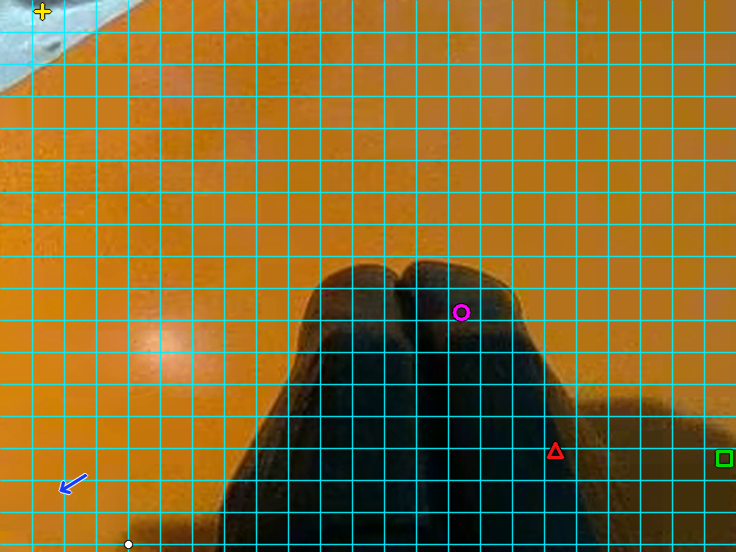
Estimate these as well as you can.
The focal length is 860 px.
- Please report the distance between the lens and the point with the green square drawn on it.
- 10 cm
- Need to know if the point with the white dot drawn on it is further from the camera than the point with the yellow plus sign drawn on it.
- nope
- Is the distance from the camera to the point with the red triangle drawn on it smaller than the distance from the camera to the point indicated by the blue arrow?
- yep
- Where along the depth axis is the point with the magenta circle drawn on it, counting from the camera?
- 8 cm
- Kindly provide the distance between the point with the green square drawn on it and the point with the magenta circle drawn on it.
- 4 cm
